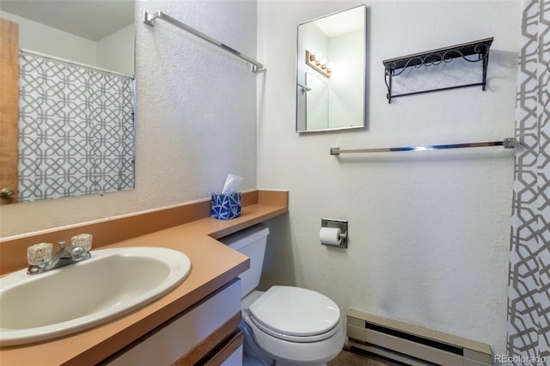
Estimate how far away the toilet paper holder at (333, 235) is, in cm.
148.3
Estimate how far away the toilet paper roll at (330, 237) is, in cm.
144.2
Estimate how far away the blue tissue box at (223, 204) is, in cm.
132.6
